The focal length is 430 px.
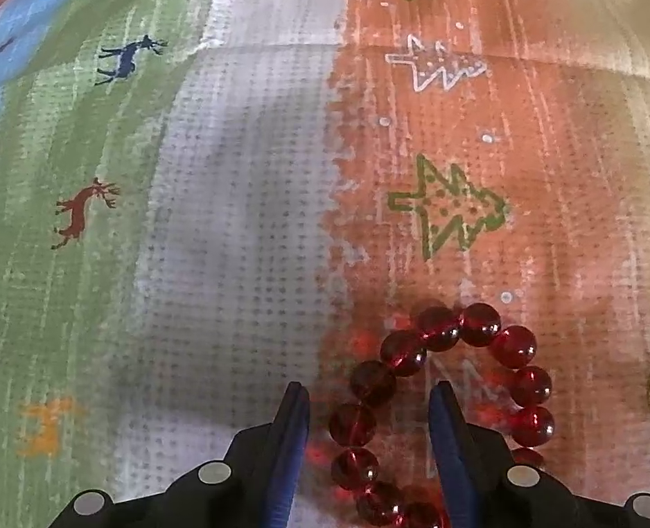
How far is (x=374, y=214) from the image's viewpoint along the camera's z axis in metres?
0.139

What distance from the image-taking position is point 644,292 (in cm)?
12.3

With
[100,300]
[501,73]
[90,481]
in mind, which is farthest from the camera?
[501,73]

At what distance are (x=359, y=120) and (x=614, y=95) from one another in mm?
119

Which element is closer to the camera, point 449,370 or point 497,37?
point 449,370

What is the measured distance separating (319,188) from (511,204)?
0.067m

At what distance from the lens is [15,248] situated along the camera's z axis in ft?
0.486

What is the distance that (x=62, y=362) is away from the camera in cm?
12.9

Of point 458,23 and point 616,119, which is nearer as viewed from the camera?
point 616,119

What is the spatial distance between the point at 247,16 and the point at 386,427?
0.184 metres

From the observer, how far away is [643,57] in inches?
6.12

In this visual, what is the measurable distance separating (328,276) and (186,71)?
114 millimetres

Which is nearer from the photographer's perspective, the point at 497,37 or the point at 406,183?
the point at 406,183

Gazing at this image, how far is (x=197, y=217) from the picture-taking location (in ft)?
0.470

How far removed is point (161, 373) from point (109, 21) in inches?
7.54

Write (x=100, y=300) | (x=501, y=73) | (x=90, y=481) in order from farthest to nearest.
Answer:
(x=501, y=73), (x=100, y=300), (x=90, y=481)

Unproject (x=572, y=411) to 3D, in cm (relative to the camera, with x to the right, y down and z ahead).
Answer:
(7.9, 4.7, 11.4)

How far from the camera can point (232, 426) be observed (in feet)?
0.389

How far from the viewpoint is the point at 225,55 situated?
168mm

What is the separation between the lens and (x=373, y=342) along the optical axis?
0.411ft

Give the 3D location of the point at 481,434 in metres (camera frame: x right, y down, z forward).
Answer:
(0.035, 0.038, 0.086)

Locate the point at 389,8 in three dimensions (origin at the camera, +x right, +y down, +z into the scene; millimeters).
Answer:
(27, -121, 174)

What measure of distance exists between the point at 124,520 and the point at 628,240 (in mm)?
175
